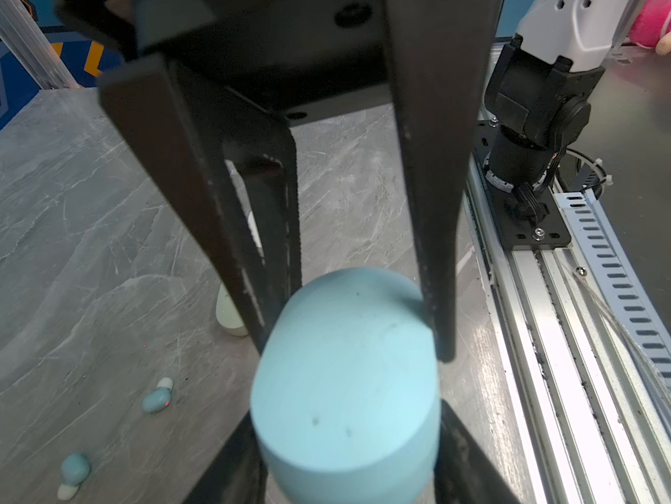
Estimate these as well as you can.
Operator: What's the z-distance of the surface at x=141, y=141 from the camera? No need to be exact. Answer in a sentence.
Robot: The depth at the surface at x=141, y=141 is 7cm.
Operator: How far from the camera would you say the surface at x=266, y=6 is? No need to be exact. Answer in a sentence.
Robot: The surface at x=266, y=6 has a depth from the camera of 6cm.
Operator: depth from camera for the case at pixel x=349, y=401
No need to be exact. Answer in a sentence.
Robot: The range from the camera to the case at pixel x=349, y=401 is 7cm.
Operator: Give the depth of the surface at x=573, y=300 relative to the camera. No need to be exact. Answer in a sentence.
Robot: The camera sees the surface at x=573, y=300 at a depth of 31cm.
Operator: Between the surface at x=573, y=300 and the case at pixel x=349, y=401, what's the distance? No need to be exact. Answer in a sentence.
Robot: The vector from the surface at x=573, y=300 to the case at pixel x=349, y=401 has a length of 33cm.
